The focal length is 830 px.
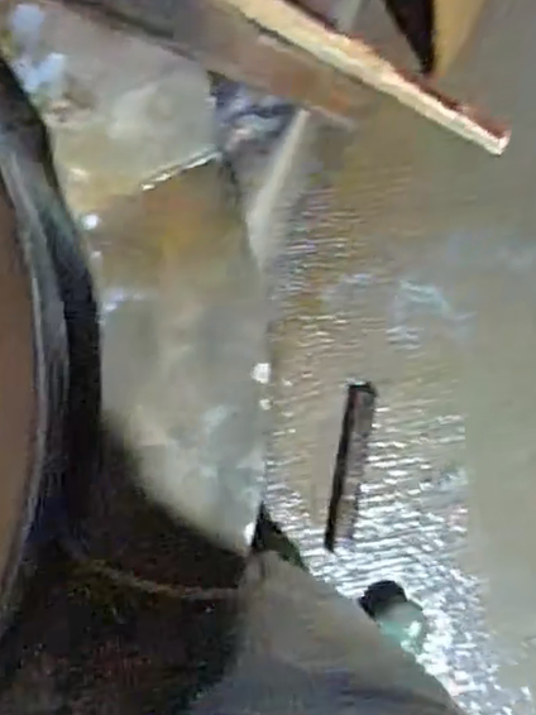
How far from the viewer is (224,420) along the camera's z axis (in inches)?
29.96

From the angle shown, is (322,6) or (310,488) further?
(310,488)

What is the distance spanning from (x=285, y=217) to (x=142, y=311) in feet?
2.296

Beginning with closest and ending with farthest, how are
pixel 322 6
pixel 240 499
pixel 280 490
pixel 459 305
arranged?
pixel 240 499
pixel 322 6
pixel 280 490
pixel 459 305

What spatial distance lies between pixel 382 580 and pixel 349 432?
0.848 ft

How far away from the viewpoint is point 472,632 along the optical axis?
1362 millimetres

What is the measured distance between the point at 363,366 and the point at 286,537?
32.0 centimetres

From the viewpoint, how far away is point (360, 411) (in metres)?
1.387

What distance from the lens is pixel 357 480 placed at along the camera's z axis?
4.494ft

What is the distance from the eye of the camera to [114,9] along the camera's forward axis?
654mm

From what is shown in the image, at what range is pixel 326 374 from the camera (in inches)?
54.22

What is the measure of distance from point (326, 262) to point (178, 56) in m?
0.737

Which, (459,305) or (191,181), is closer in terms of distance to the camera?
(191,181)

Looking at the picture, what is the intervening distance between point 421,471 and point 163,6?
3.026ft

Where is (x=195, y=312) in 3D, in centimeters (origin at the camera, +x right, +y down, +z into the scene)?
(-6.8, -4.2, 77.2)

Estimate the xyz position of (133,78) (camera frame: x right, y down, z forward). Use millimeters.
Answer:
(-108, -221, 668)

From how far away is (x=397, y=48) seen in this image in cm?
146.5

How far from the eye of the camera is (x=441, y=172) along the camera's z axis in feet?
4.627

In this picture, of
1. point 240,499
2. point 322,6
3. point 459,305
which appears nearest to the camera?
point 240,499

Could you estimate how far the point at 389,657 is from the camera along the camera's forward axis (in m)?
0.953

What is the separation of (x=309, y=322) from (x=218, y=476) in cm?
66.5

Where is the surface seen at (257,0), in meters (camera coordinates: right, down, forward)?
(-0.009, -0.264, 0.633)
